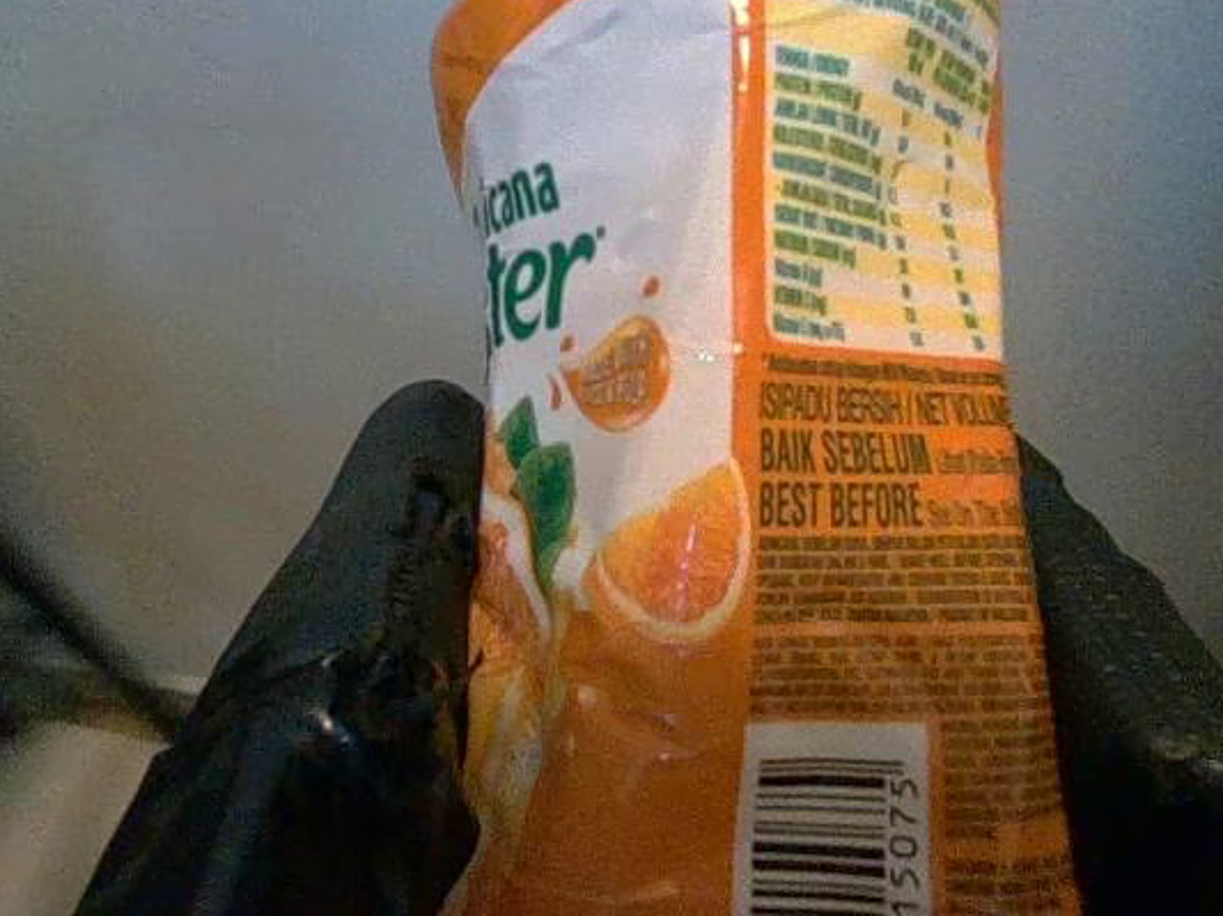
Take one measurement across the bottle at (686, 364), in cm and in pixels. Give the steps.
Actual span ≈ 3.9 cm
Endpoints: (490, 369), (1002, 357)
Span in pixels = √((1002 - 490)² + (369 - 357)²) = 512 px
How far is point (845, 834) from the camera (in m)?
0.061
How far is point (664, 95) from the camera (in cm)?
6.8
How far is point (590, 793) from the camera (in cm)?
6.2
